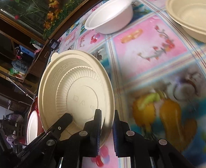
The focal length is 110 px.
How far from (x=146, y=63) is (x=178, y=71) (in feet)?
0.187

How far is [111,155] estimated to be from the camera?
134 mm

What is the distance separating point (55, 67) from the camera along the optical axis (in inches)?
6.43

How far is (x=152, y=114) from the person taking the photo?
0.126 metres

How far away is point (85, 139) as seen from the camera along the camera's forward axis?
76mm

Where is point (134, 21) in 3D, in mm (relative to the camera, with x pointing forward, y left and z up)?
(227, -77, 157)

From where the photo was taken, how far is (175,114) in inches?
4.16

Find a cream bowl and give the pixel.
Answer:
(205, 14)

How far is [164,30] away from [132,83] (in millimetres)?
122

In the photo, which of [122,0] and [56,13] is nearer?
[122,0]

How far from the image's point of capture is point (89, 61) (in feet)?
0.391

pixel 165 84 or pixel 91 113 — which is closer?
pixel 165 84

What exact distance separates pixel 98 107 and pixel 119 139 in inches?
3.19

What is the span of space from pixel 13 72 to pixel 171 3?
231.2 cm

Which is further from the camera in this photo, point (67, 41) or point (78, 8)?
point (78, 8)

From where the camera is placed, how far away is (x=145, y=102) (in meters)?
0.141

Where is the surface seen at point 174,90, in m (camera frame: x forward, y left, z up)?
(0.118, -0.093, -0.008)

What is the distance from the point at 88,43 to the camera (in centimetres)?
32.1
